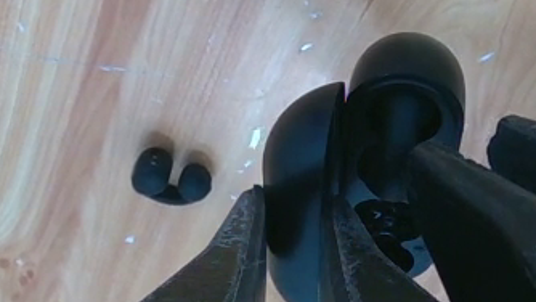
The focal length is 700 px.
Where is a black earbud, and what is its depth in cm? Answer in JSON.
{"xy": [154, 163], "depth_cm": 23.1}
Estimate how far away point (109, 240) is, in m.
0.265
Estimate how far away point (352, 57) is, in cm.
21.4
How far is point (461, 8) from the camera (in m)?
0.202
